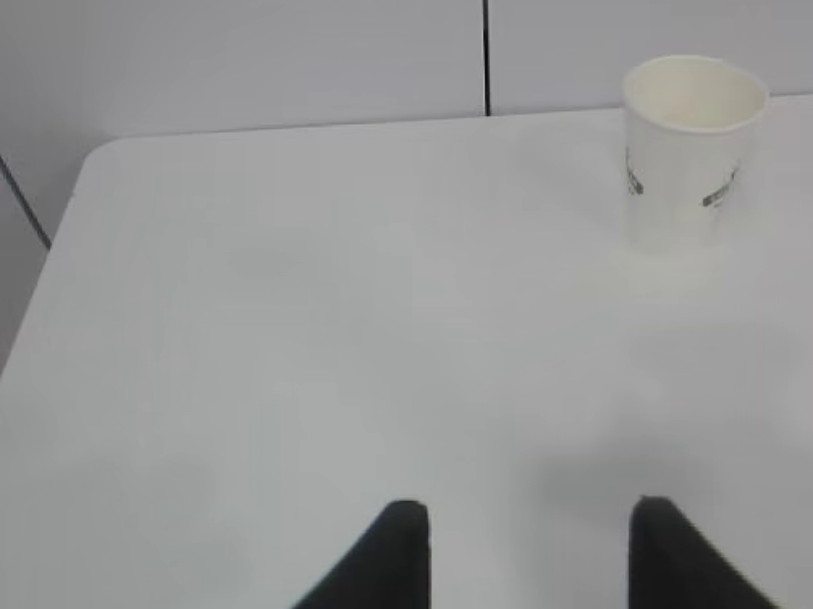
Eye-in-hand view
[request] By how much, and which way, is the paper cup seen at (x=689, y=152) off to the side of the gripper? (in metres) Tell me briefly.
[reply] For the paper cup seen at (x=689, y=152): 0.085 m right.
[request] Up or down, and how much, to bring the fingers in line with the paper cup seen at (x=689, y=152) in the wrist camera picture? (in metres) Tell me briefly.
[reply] Target offset 0.025 m up.
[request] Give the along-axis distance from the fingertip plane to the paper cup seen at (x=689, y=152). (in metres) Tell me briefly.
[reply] Estimated 0.332 m.
